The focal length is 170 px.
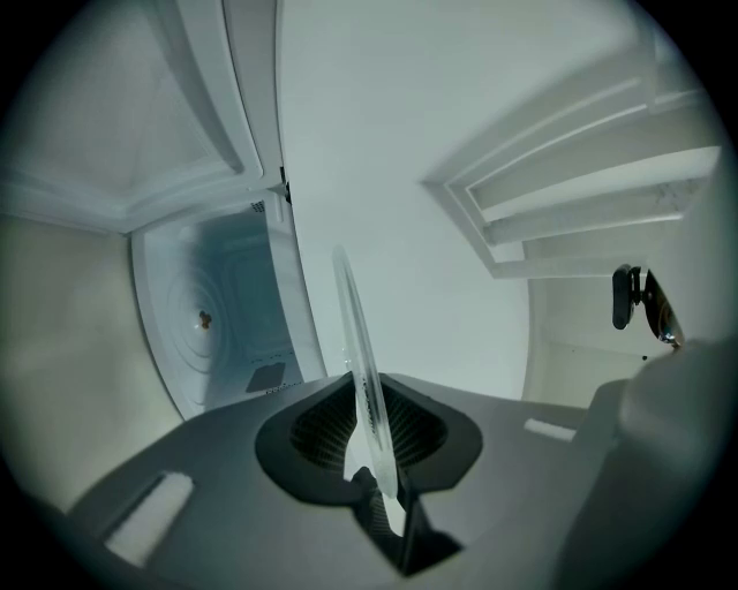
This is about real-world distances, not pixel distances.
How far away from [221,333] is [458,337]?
881 millimetres

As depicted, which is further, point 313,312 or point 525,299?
point 525,299

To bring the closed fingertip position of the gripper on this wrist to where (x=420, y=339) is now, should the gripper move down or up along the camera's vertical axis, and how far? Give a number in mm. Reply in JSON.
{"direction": "down", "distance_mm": 134}

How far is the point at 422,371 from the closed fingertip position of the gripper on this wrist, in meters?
0.67

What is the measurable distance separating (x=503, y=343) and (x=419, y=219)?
95.7 centimetres

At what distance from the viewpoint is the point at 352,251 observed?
1.880ft

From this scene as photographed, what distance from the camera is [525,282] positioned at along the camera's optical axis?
41.95 inches

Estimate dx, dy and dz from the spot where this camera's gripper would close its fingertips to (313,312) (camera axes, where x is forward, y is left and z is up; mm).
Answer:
(89, 73, 30)

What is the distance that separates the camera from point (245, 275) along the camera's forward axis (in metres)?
0.38

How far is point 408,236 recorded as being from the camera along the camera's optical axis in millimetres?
657

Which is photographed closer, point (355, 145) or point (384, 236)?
point (355, 145)

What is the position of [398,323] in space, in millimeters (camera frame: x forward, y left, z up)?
(637, -111, -113)

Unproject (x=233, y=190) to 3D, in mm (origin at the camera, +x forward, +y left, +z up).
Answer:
(144, 146, 111)

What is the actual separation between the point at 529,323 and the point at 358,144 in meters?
1.68

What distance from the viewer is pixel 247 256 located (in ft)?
1.25

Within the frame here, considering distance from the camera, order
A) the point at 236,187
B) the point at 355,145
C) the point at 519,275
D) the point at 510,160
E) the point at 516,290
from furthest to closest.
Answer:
the point at 516,290
the point at 519,275
the point at 510,160
the point at 355,145
the point at 236,187

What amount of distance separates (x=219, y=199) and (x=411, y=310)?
634 millimetres

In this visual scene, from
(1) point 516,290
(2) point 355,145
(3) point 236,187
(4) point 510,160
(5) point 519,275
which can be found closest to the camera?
(3) point 236,187

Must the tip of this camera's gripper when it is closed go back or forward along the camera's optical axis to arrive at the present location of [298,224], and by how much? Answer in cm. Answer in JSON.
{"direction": "forward", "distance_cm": 7.5}

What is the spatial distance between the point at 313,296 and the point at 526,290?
1558 mm

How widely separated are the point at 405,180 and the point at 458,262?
441mm

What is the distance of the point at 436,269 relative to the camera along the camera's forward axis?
70.8 centimetres

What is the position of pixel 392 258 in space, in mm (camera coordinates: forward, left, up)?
(630, -89, 127)

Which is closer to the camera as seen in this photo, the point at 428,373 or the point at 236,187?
the point at 236,187

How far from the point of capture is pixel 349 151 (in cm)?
43.5

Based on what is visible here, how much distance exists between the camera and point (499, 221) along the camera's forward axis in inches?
30.03

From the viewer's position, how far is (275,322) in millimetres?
410
